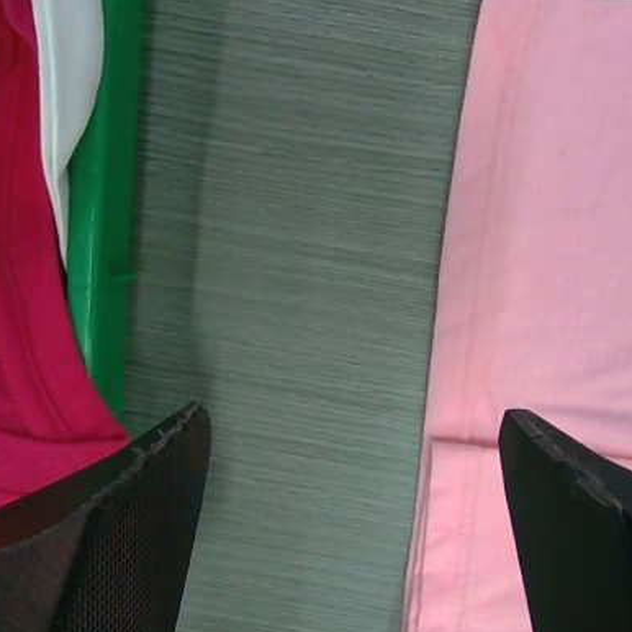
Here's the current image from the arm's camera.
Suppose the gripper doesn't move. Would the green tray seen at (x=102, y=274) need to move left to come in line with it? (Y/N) N.
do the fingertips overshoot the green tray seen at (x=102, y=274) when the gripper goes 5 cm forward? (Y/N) N.
